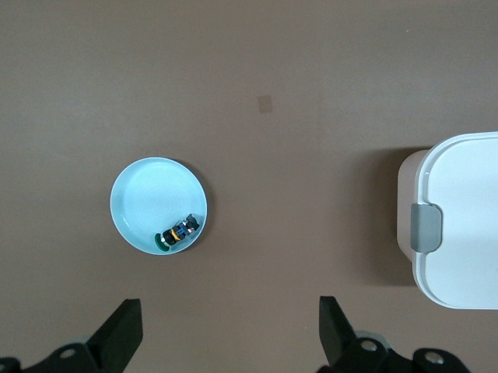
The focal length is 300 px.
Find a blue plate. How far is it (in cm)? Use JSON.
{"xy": [156, 192], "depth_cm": 56.8}
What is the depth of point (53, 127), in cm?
56.8
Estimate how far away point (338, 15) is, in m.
0.503
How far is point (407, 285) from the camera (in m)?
0.560
